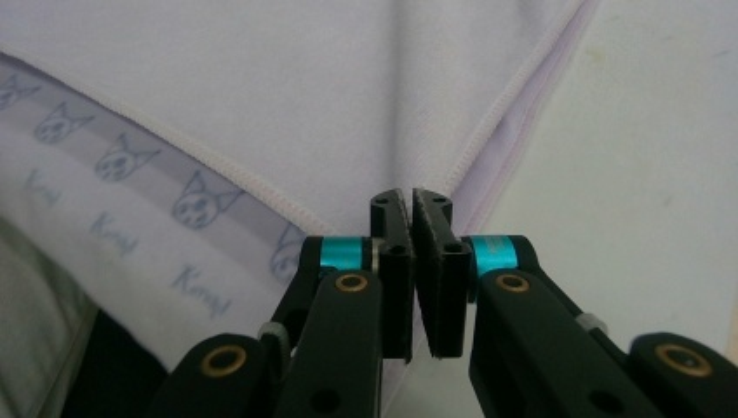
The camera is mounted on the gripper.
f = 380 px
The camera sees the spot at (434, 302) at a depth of 80 millimeters.
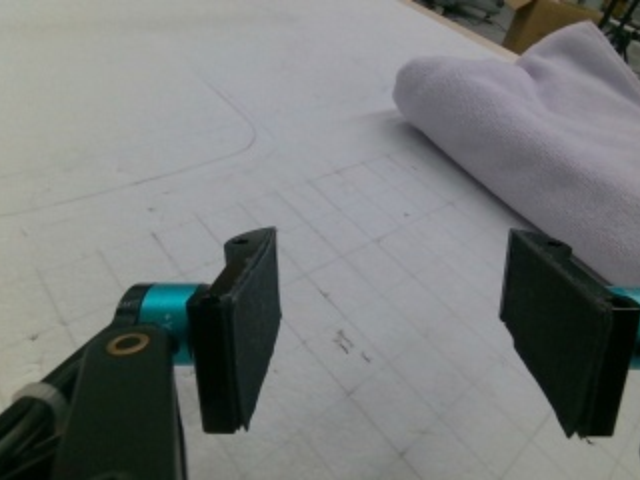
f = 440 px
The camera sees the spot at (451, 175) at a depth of 249 millimeters.
